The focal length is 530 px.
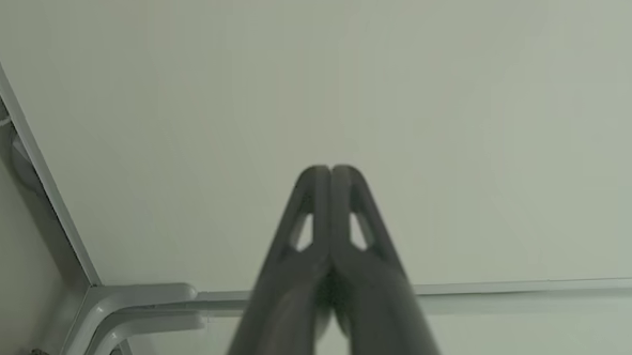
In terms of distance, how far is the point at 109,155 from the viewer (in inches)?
30.52

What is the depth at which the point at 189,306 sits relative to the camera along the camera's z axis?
0.983m

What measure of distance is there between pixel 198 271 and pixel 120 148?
265mm

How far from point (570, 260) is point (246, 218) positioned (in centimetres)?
53.2

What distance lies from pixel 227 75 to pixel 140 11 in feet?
0.426

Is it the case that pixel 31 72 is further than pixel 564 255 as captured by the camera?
No

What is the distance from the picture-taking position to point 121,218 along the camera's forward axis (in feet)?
2.785

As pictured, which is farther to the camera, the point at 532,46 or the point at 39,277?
the point at 39,277

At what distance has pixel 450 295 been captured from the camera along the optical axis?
2.922 ft

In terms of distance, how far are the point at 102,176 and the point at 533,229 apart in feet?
2.191

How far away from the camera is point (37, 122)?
74.5cm

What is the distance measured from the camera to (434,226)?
81.9cm

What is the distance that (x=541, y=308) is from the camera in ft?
2.794

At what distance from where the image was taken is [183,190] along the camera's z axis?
2.653ft

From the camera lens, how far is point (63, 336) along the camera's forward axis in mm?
961

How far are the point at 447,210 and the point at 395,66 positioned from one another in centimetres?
25.6

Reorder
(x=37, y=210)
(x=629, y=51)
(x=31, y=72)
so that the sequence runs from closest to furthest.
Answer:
(x=629, y=51), (x=31, y=72), (x=37, y=210)

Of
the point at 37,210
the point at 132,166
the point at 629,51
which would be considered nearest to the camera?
the point at 629,51

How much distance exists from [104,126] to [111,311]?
0.381m

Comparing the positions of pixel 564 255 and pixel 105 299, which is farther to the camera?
pixel 105 299

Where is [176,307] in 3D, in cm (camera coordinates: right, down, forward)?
(-25.3, 23.8, 98.8)

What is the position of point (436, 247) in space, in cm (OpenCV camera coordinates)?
(19.8, 11.4, 84.7)

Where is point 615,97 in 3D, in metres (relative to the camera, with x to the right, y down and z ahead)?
(0.398, -0.105, 0.662)
